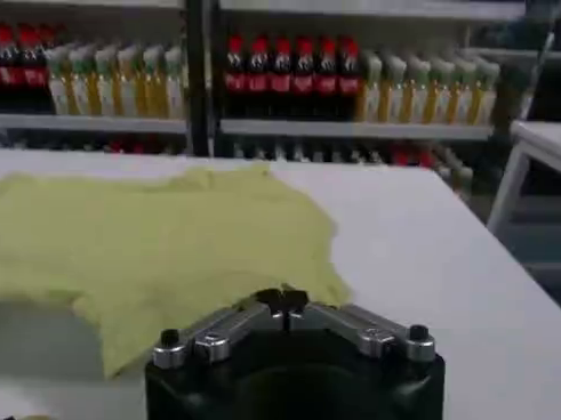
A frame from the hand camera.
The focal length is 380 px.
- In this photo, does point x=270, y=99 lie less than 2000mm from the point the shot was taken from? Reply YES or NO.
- YES
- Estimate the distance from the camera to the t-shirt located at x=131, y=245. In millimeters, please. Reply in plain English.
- Roughly 468mm from the viewpoint.
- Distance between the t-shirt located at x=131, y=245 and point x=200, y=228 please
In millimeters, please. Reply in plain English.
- Close to 91mm.
